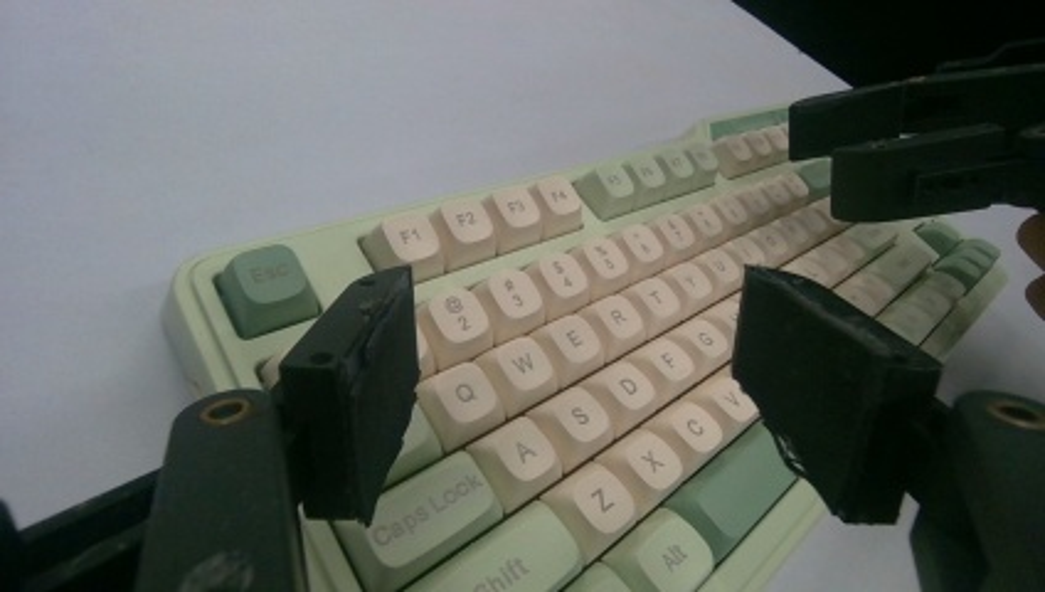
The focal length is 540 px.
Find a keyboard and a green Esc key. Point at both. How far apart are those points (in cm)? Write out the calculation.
Keyboard: at (590, 474), depth ≈ 12.6 cm
Green Esc key: at (262, 284), depth ≈ 12.2 cm
Offset in the image plane ≈ 8.8 cm
Depth offset = 12.6 − 12.2 = 0.4 cm
Straight-line distance = √(offset in the image plane² + depth offset²) = √(8.8² + 0.4²) = 8.8 cm
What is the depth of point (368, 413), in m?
0.07
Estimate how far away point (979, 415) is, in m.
0.06
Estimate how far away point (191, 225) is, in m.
0.17
